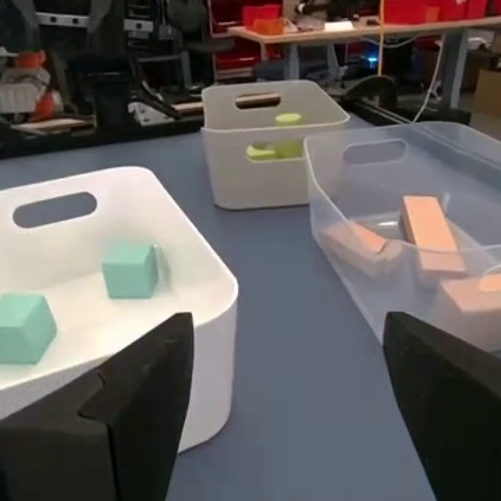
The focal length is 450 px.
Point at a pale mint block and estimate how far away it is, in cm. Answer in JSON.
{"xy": [17, 324], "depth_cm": 25.6}
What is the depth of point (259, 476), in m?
0.206
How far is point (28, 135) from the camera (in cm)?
59.2
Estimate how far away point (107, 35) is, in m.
0.445
